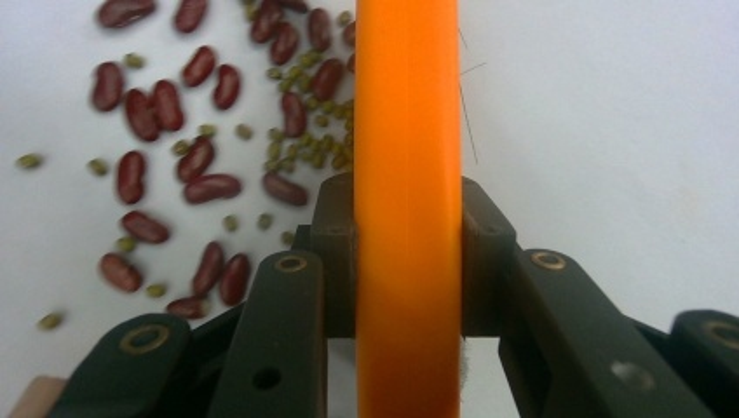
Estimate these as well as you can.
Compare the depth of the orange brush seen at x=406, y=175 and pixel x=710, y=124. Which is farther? pixel x=710, y=124
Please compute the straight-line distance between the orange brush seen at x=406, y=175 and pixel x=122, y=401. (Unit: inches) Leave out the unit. 2.0
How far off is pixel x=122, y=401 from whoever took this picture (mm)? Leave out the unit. 44
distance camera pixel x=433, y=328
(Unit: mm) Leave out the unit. 70
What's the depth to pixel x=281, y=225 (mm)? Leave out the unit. 126
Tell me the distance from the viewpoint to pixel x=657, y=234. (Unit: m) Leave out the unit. 0.174
